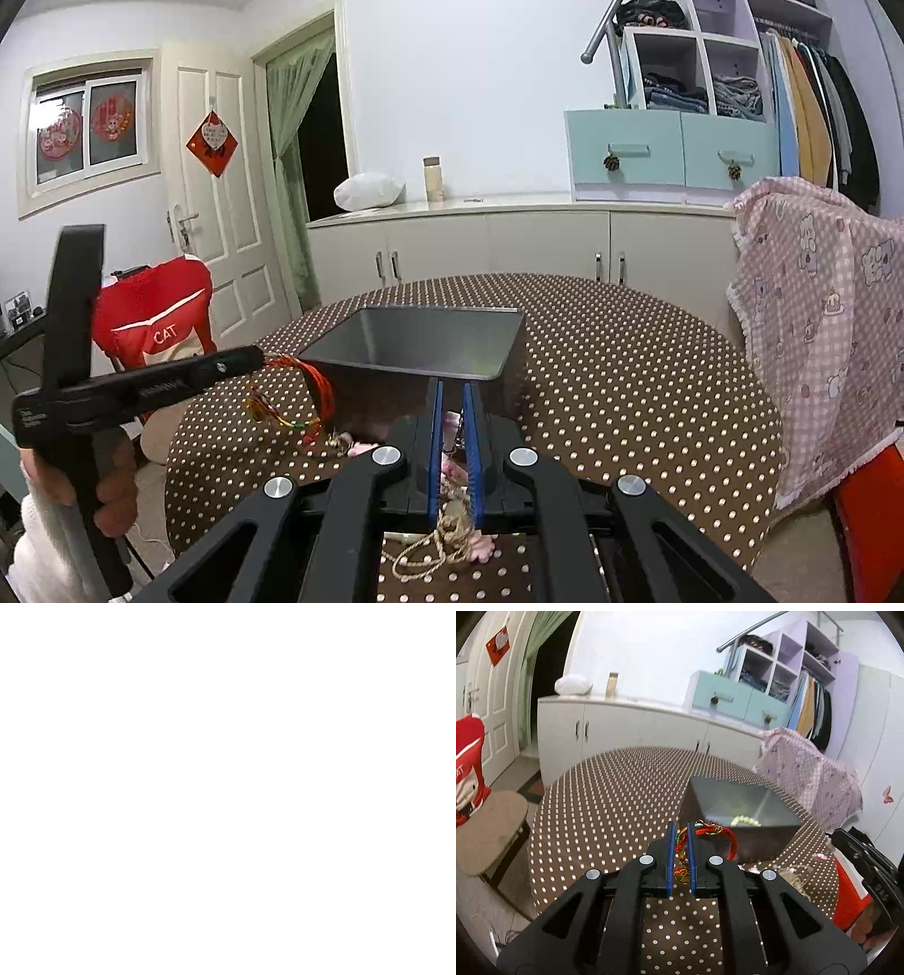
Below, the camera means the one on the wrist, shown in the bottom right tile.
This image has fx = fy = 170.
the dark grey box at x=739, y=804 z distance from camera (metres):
0.189
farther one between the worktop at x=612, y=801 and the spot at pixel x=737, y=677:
spot at pixel x=737, y=677
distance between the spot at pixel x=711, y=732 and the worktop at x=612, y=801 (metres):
0.865
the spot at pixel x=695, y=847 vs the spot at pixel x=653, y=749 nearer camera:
spot at pixel x=695, y=847
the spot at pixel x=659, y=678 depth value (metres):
1.179
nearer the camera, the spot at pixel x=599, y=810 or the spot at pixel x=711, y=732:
spot at pixel x=599, y=810
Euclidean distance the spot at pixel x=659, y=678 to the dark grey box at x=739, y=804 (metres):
1.332
